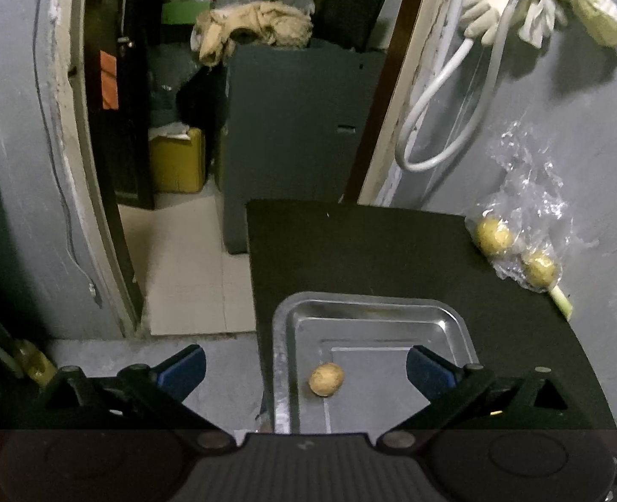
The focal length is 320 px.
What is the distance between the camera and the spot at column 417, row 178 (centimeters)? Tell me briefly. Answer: It's roughly 75.9 cm from the lens.
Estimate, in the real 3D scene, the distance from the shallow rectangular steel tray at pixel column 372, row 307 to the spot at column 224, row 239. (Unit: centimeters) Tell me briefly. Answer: approx 108.8 cm
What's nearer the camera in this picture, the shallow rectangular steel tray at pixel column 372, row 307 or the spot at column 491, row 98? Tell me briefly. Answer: The shallow rectangular steel tray at pixel column 372, row 307 is the nearer one.
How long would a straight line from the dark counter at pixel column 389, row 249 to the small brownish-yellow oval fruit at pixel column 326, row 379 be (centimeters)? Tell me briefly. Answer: Close to 21.5 cm.
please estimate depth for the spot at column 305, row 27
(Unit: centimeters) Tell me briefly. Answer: It's about 106.0 cm away.
